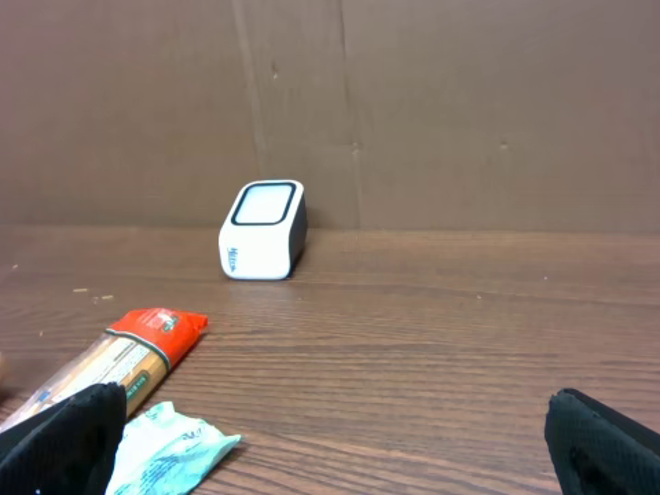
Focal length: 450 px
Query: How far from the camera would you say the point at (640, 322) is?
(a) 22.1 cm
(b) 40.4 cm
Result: (b)
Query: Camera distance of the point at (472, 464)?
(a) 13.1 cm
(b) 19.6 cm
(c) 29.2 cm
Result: (c)
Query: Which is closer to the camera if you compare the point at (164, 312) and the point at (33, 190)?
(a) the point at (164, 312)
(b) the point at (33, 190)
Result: (a)
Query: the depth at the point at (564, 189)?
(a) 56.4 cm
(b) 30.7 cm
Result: (a)
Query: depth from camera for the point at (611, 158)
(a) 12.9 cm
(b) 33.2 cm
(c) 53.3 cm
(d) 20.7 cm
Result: (c)
